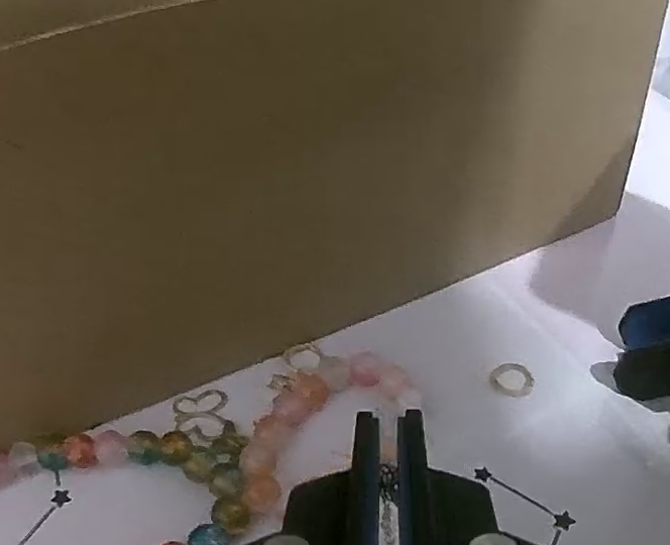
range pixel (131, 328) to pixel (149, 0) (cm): 23
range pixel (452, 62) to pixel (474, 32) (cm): 1
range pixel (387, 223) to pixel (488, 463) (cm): 8
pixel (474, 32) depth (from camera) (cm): 16
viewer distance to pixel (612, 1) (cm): 17
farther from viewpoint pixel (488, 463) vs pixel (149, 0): pixel (149, 0)
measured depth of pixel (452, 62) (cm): 16
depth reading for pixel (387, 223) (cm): 18
